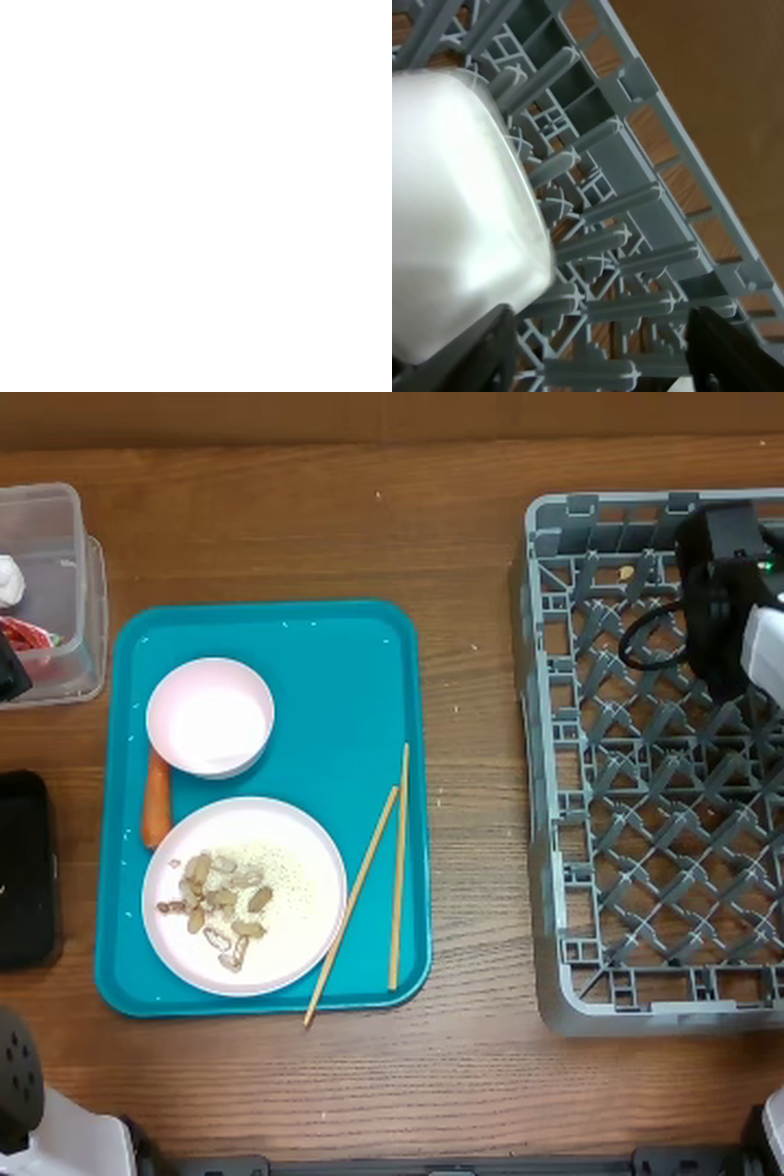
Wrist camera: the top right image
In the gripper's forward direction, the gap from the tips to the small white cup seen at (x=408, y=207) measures 0.02 m.
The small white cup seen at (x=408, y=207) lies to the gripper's left.
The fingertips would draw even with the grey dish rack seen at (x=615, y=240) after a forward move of 0.11 m.
